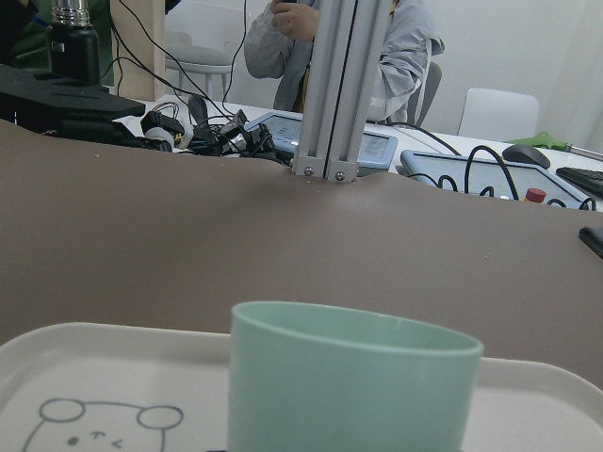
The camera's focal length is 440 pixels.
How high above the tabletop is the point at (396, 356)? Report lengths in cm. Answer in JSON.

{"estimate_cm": 8.3}

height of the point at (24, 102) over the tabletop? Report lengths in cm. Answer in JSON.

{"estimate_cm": 2.2}

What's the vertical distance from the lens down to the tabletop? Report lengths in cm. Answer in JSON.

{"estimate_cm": 17.4}

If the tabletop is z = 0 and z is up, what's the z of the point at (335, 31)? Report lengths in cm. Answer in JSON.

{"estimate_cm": 14.5}

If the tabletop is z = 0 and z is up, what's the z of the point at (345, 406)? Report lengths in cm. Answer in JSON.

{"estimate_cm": 7.1}

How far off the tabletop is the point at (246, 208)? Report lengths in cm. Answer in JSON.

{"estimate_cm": 0.0}

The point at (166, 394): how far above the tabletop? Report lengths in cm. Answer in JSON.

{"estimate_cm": 0.0}

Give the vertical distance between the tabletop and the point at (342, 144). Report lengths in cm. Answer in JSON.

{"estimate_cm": 4.1}

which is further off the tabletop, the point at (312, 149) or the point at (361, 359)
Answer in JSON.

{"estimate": "point at (361, 359)"}

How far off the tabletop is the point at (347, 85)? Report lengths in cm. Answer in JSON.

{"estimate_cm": 10.0}

